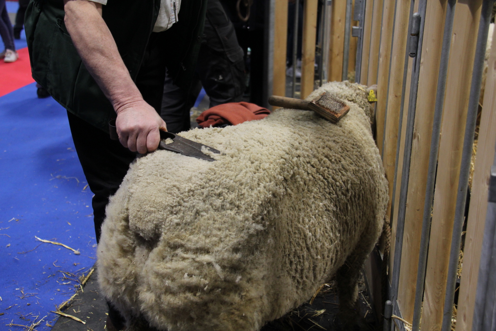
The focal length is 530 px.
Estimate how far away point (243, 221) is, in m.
1.147
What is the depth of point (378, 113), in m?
1.805
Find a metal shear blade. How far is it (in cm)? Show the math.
Location: (185, 146)
Opposite edges: (160, 138), (220, 153)
Span in the image = sqrt((220 - 160)**2 + (153 - 138)**2) = 62 px
Physical span ~ 14.5 cm
Distance = focal length * physical span / span in the image = 530 * 14.5 / 62 = 124.0 cm
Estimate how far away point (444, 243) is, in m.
1.241
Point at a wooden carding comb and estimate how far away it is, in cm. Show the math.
Location: (316, 105)
Opposite edges: (268, 99), (349, 109)
Span in the image = sqrt((349 - 268)**2 + (109 - 99)**2) = 82 px
Physical span ~ 23.9 cm
Distance = focal length * physical span / span in the image = 530 * 23.9 / 82 = 154.5 cm
